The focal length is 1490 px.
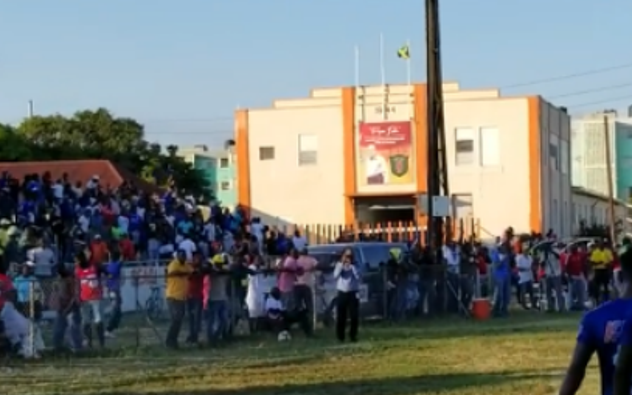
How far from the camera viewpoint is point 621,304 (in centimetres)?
713

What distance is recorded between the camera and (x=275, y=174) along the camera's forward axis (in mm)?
70081

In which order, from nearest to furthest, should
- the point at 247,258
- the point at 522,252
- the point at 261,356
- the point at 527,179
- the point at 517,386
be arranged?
the point at 517,386
the point at 261,356
the point at 247,258
the point at 522,252
the point at 527,179

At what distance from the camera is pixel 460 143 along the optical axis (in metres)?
66.9

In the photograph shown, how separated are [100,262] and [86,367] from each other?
6.17 meters

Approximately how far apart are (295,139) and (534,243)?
29221mm

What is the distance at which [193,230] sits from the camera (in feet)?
139

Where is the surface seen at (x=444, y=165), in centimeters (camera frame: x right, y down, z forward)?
(339, -84, 3922)

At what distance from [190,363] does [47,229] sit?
13356 millimetres

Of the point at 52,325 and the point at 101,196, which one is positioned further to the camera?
the point at 101,196

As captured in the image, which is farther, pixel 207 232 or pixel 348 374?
pixel 207 232

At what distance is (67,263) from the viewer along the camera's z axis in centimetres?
3095

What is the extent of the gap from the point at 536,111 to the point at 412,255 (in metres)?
32.5

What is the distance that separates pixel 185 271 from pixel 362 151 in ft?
140

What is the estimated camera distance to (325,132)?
68.7 meters

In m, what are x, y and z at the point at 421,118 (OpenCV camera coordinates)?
(4.72, -3.50, 66.66)

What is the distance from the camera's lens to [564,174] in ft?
238

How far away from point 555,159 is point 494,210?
18.3 feet

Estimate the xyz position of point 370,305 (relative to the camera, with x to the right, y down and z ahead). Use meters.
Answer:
(1.14, 2.27, 31.37)

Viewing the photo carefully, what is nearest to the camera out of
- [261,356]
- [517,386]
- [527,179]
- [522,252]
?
[517,386]

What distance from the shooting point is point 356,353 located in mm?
23750

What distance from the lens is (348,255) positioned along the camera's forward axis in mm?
26289

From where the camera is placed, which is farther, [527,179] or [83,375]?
[527,179]
